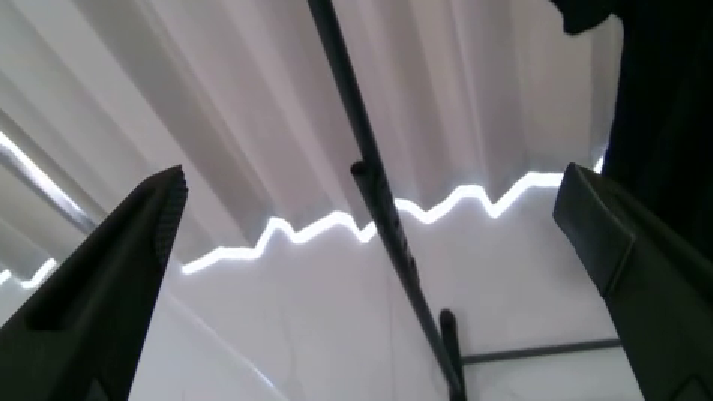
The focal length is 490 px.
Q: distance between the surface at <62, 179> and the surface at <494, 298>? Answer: 119 cm.
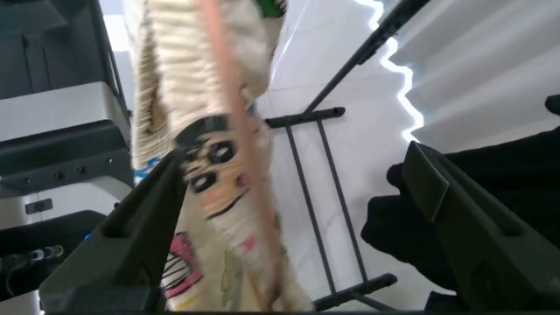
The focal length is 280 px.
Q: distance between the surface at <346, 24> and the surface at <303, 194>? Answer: 81 cm.
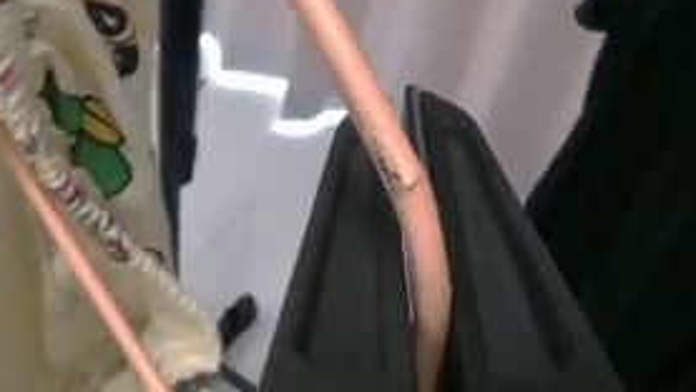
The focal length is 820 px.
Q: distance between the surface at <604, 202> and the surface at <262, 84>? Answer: 105 cm.
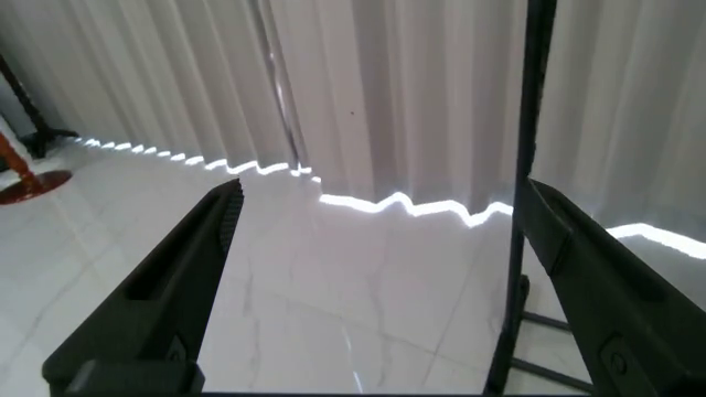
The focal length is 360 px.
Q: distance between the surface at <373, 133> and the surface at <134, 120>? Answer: 161 cm.
